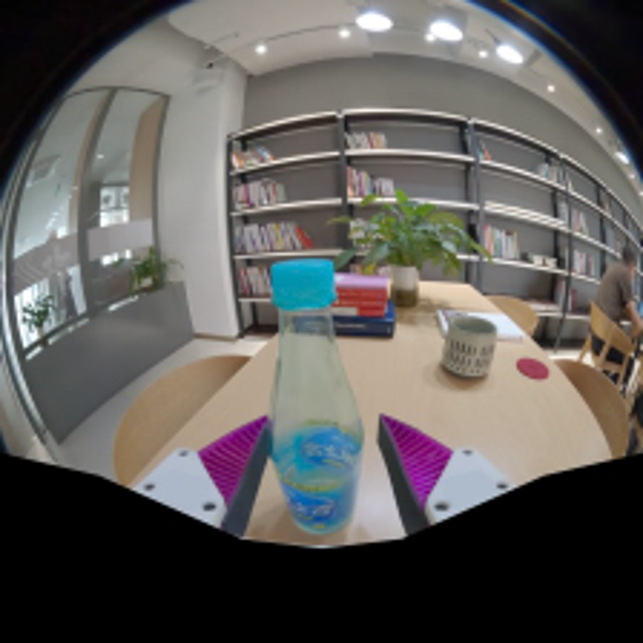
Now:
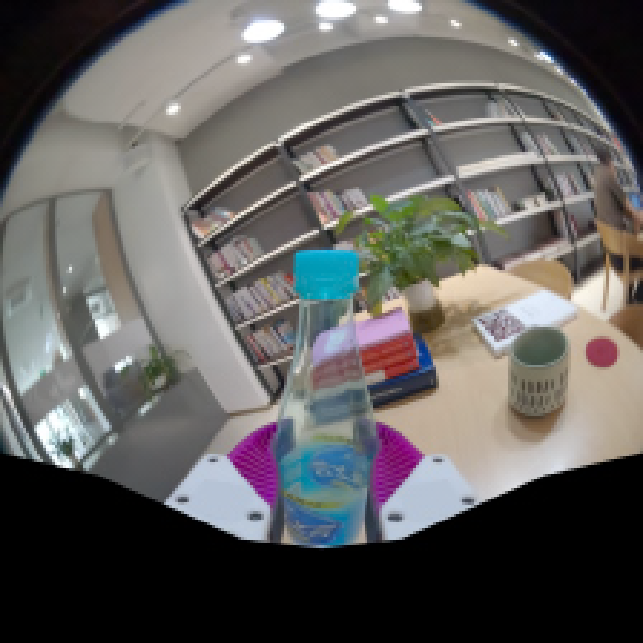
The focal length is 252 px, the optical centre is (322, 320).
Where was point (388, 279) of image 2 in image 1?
[385, 252]
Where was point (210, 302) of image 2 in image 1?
[221, 226]
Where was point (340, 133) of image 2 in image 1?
[397, 128]
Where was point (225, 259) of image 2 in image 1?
[249, 194]
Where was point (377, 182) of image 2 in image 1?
[410, 182]
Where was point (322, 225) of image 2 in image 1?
[347, 197]
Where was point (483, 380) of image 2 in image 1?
[427, 345]
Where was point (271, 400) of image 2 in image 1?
[239, 334]
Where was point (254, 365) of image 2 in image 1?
[236, 297]
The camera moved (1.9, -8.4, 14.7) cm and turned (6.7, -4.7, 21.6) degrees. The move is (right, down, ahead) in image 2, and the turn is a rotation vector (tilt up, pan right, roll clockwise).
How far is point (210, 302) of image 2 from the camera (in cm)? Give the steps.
Same point in image 1: (221, 226)
Lens distortion: too large to triangulate
Depth ≈ 204.3 cm
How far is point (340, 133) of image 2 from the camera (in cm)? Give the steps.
Same point in image 1: (397, 128)
Lens distortion: too large to triangulate
Depth ≈ 167.4 cm
